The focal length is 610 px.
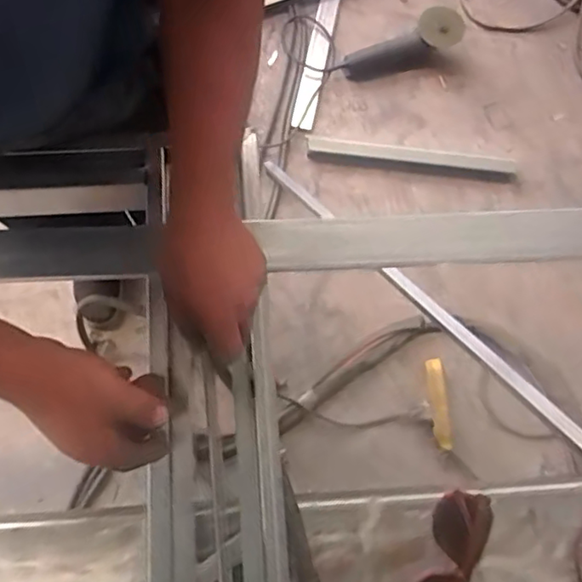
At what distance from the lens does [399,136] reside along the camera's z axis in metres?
1.537

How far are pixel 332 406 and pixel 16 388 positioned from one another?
3.450 ft

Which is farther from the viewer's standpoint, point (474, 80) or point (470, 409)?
point (474, 80)

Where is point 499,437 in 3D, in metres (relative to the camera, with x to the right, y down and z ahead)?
(0.445, 0.296, 1.449)

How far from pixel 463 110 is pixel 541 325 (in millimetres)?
582

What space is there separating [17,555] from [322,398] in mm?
793

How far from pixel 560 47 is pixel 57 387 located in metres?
1.730

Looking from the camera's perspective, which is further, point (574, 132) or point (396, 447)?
point (574, 132)

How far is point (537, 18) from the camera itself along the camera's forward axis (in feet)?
5.429

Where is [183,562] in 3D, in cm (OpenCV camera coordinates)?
(-9.9, 23.3, 59.7)

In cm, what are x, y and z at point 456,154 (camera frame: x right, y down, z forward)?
(41.5, -35.4, 152.6)

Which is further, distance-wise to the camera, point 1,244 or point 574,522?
point 574,522

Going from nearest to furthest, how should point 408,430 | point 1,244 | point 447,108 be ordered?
point 1,244, point 408,430, point 447,108

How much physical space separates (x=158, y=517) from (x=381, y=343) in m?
0.872

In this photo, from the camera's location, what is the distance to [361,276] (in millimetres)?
1478

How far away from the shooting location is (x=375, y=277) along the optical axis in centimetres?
145.8

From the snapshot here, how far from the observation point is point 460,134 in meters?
1.554

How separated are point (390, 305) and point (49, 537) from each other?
0.938 metres

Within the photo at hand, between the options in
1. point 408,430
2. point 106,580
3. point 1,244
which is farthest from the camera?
point 408,430

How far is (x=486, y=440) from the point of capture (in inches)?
56.75

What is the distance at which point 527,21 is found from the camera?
65.22 inches

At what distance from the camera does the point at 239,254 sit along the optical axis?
0.504 meters

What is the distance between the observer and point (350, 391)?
143.3 cm
